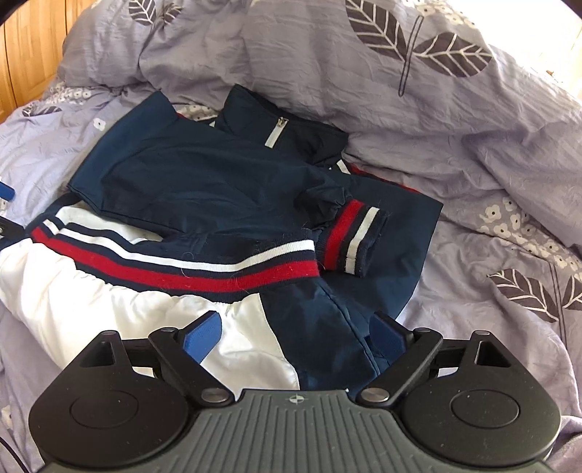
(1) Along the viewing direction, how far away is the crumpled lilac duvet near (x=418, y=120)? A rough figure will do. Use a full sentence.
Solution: Seen from the camera, the crumpled lilac duvet near (x=418, y=120) lies at a depth of 301 millimeters.
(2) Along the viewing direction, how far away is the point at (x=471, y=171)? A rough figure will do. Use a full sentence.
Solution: Seen from the camera, the point at (x=471, y=171) lies at a depth of 308 millimeters.
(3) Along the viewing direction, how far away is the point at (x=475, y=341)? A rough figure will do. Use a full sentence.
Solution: Seen from the camera, the point at (x=475, y=341) lies at a depth of 74 millimeters.
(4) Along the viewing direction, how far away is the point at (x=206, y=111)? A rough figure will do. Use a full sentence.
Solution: Seen from the camera, the point at (x=206, y=111) lies at a depth of 422 millimeters.
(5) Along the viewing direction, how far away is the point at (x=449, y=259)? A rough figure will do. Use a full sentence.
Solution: Seen from the camera, the point at (x=449, y=259) lies at a depth of 295 millimeters.
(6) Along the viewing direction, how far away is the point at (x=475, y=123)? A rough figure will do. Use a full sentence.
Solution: Seen from the camera, the point at (x=475, y=123) lies at a depth of 255 millimeters.
